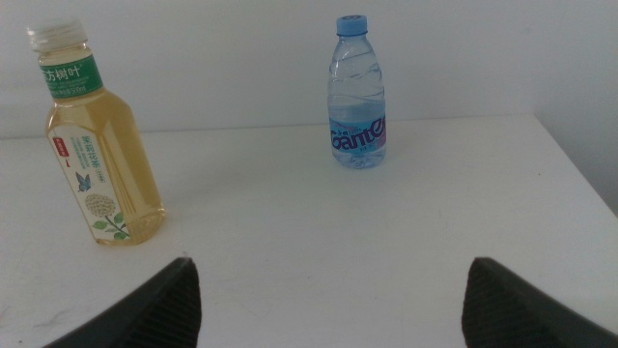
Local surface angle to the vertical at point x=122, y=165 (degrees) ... 3°
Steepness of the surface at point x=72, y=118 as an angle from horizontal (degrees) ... 71°
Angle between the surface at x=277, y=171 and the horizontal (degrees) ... 0°
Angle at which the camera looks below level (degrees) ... 30°
